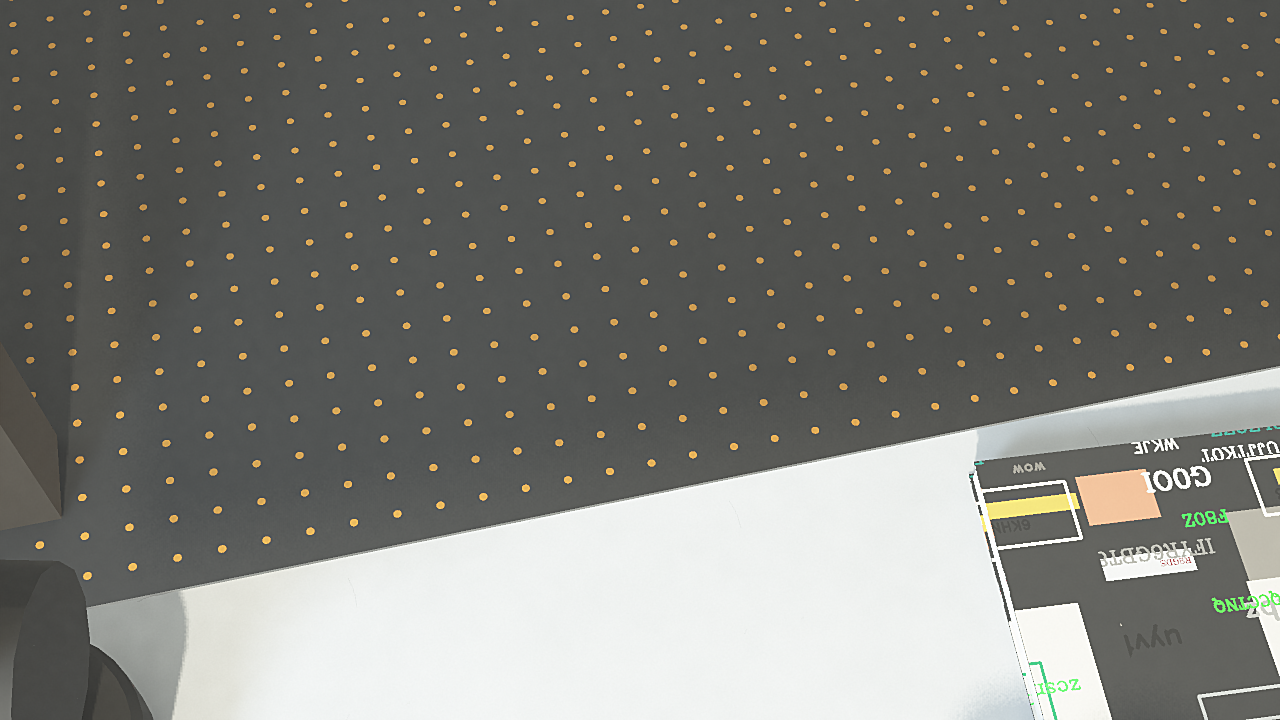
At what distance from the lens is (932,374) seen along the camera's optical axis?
5.797 feet

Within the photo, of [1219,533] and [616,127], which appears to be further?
[616,127]

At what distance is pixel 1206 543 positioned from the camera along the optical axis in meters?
0.75

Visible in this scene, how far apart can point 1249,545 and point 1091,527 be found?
0.07m

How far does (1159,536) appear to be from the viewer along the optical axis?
29.69 inches

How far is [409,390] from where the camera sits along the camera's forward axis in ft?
5.73

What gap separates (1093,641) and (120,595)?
3.764 ft

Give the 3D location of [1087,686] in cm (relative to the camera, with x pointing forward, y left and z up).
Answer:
(71.7, -19.4, -14.2)

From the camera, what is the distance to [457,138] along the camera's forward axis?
1.92 m

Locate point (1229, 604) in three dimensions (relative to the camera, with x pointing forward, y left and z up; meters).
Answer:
(0.738, -0.263, -0.109)

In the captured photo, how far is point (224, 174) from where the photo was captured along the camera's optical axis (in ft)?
6.20

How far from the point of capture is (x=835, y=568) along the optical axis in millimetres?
759

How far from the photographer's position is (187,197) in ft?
6.14

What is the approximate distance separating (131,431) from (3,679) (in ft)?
3.94

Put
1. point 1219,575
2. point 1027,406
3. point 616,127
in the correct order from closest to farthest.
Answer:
point 1219,575 → point 1027,406 → point 616,127

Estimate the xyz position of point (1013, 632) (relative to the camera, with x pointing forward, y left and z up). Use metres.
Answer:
(0.743, -0.168, -0.123)

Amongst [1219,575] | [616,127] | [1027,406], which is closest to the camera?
[1219,575]

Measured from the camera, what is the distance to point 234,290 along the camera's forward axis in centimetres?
180.8

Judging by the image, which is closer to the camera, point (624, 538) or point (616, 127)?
point (624, 538)

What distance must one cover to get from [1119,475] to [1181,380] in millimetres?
1060

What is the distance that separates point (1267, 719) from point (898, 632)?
0.16 meters

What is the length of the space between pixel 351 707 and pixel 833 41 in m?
1.44
